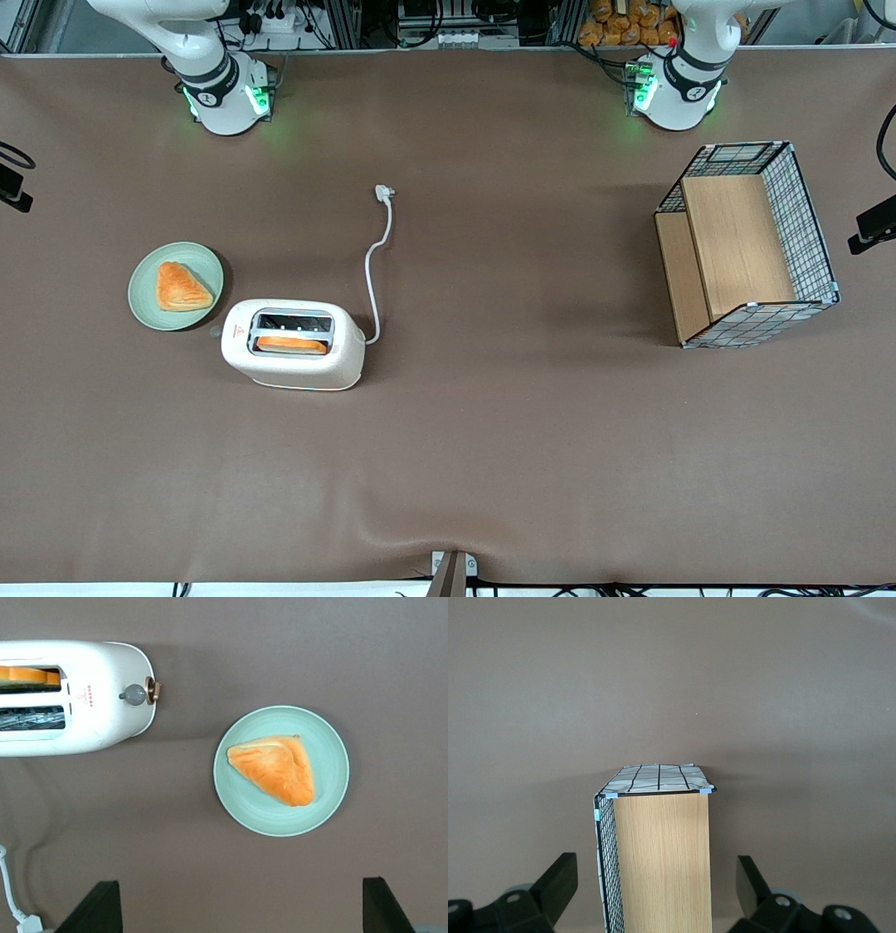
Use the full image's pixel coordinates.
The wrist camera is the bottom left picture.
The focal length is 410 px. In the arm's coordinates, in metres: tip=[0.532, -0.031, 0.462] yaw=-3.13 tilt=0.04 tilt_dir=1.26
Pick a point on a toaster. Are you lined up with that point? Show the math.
Toaster: pixel (37, 696)
Spot straight below the gripper: (269, 719)
Error right in the image ≈ -0.253 m
Error up in the image ≈ 0.050 m
Image right, in the arm's axes = (cos(yaw), sin(yaw)) = (cos(-3.13), sin(-3.13)) = (-1.000, -0.012)
Image up, in the arm's axes = (-sin(yaw), cos(yaw)) = (0.012, -1.000)
Move = error right · image right + error up · image up = -0.253 · (-1.000, -0.012) + 0.050 · (0.012, -1.000) = (0.254, -0.047) m
Goal = tip + move = (0.532, -0.031) + (0.254, -0.047) = (0.786, -0.078) m
Length of the move = √(0.254² + (-0.047)²) = 0.258 m
Lined up (within 0.02 m)? 0.258 ≥ 0.02, so no
